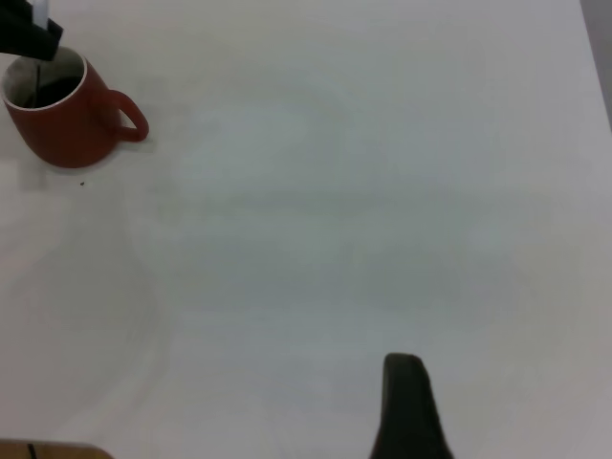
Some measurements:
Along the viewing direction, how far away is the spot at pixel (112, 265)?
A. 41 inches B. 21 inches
B
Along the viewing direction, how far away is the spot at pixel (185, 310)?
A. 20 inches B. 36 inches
A
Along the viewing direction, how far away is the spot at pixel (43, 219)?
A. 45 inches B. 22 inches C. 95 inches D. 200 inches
B
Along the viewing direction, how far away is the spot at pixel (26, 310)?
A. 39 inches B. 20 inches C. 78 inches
B
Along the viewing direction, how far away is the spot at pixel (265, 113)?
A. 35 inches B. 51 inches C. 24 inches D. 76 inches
C
